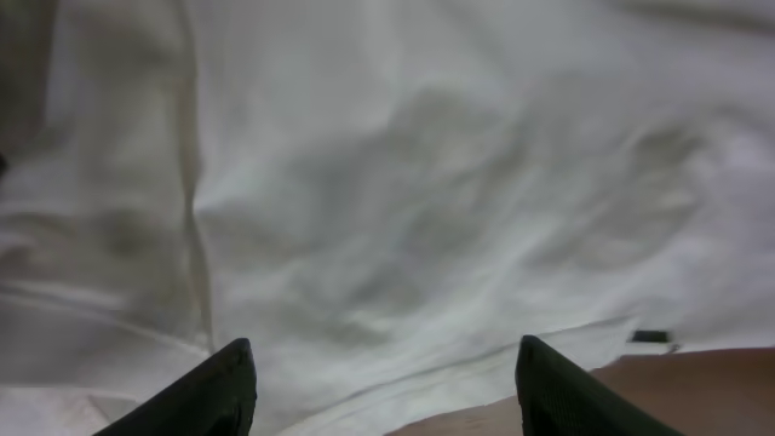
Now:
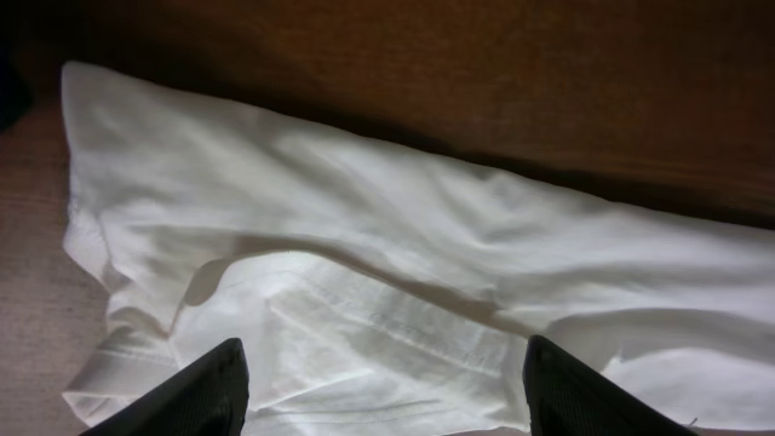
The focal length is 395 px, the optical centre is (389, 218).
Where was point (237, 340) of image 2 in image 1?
on the gripper
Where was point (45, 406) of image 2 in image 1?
out of view
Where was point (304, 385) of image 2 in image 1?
out of view
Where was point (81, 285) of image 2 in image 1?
out of view
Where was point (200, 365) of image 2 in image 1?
on the gripper
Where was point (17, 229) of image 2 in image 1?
out of view
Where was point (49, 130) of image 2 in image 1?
out of view
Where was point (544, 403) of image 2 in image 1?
on the gripper
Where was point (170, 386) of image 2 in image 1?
on the gripper
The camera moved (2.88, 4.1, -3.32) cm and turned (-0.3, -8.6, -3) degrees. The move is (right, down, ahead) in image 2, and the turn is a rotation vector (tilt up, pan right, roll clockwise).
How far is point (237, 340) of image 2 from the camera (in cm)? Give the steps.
Match in image 1: it moves with the camera, so can't triangulate
Estimated depth ≈ 9.2 cm
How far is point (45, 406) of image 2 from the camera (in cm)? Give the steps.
Match in image 1: out of view, so can't triangulate
Estimated depth ≈ 20.4 cm
